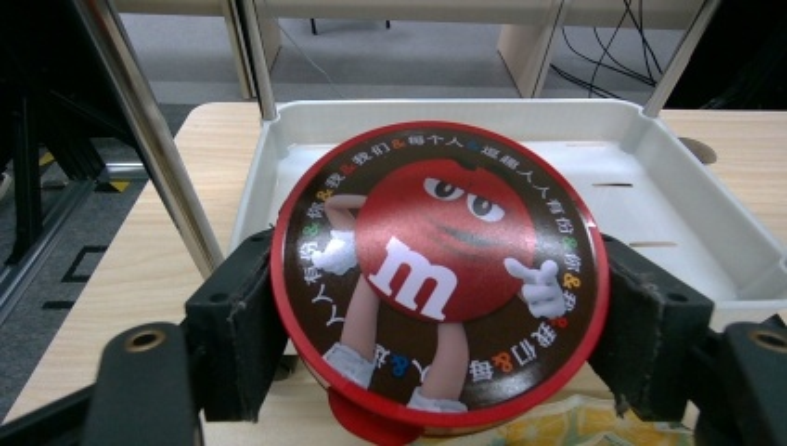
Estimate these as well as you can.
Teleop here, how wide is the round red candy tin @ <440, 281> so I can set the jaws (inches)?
Around 2.6 in, I'd say.

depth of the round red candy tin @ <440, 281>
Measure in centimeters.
Close to 7.6 cm.

